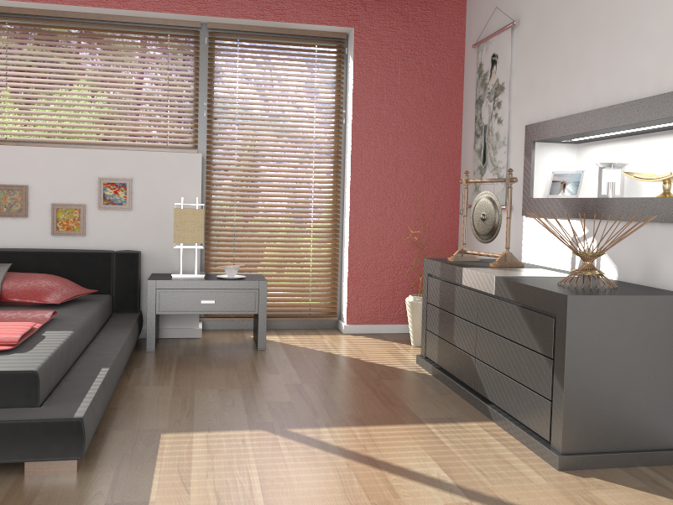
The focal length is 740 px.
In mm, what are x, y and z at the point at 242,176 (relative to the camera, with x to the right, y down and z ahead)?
(-654, -532, 5225)

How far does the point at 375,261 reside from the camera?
5.19m

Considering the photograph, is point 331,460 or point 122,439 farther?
point 122,439

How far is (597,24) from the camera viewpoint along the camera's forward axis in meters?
3.43

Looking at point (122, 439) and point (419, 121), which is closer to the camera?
point (122, 439)

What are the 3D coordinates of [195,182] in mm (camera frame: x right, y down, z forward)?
(-913, -454, 4839)

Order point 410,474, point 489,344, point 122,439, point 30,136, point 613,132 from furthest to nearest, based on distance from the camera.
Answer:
point 30,136 → point 613,132 → point 489,344 → point 122,439 → point 410,474

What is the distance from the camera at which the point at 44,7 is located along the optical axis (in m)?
4.79

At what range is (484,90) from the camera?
478 cm

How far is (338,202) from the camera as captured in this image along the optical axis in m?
5.29

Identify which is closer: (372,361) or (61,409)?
(61,409)

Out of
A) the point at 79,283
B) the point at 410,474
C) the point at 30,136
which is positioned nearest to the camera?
the point at 410,474

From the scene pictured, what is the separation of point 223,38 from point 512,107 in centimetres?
204

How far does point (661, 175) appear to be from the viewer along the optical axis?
3.01m

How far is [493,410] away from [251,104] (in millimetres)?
2898

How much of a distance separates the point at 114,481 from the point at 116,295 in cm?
237

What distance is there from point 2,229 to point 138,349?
3.76 ft

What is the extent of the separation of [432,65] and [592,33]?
1794 mm

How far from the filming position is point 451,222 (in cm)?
527

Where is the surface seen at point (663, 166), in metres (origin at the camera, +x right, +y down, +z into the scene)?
(1.48, -0.39, 3.33)

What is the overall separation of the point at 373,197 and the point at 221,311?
1.37 metres

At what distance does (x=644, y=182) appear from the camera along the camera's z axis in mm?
3473

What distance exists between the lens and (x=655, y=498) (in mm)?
2319
